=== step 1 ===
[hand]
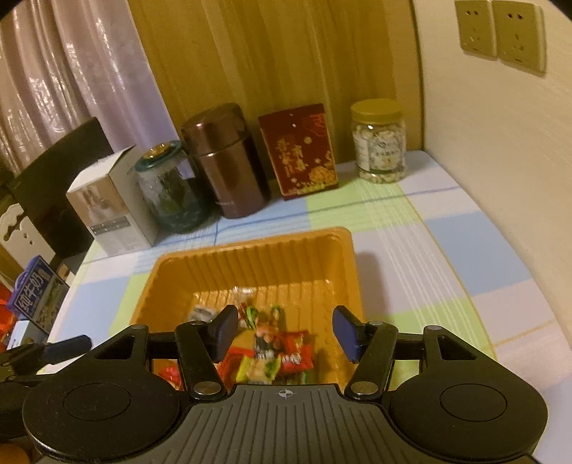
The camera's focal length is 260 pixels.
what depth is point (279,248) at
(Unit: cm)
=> about 32.4 centimetres
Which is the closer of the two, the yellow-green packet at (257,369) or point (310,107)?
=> the yellow-green packet at (257,369)
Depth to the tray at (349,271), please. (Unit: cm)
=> about 26.4 centimetres
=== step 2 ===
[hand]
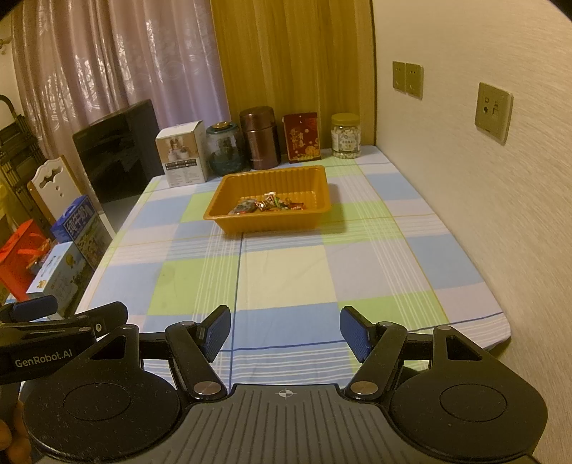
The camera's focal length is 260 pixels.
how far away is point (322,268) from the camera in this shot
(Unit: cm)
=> about 49.2 centimetres
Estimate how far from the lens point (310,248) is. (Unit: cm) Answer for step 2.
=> about 53.5 centimetres
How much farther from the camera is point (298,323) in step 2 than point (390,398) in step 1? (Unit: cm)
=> 35.4 centimetres
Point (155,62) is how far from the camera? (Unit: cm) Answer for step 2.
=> about 124.5 centimetres
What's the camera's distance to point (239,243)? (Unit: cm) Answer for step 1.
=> about 33.6 centimetres
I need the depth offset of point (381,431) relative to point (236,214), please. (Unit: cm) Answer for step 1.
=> about -44.1 centimetres
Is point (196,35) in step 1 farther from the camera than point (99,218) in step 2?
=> no
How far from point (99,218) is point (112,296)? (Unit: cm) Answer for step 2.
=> about 74.5 centimetres
